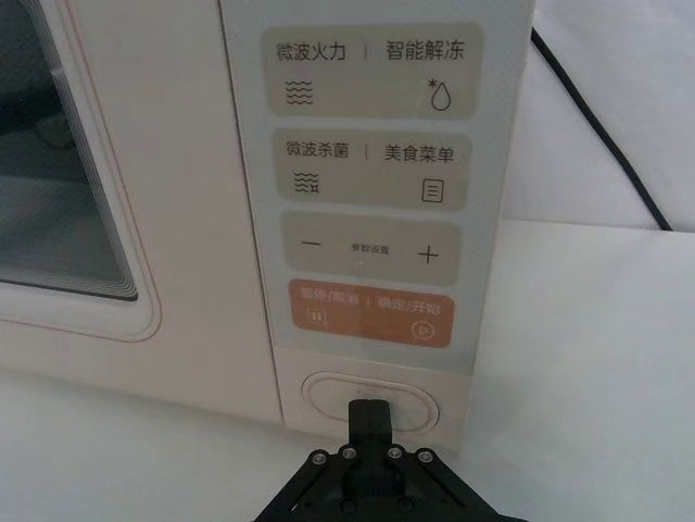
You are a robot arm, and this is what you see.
1. Let me know the depth of the button at (407, 409).
6.9 in
2. Farther one, the point at (403, 230) or the point at (654, 401)?
the point at (654, 401)
3. Depth to the point at (238, 253), please.
6.1 in
4. How far away from the viewer does the point at (328, 346) sit?
6.6 in
5. Using depth, how far is the point at (152, 120) from the point at (403, 230)?
3.5 in
